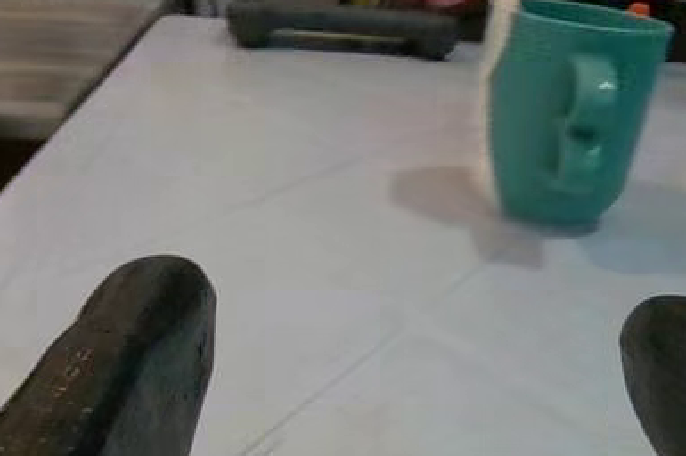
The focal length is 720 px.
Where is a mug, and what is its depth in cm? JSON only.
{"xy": [579, 65], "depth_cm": 28.4}
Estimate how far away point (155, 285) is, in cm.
8.8
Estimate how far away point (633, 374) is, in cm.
10.4
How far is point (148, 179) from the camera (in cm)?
34.4
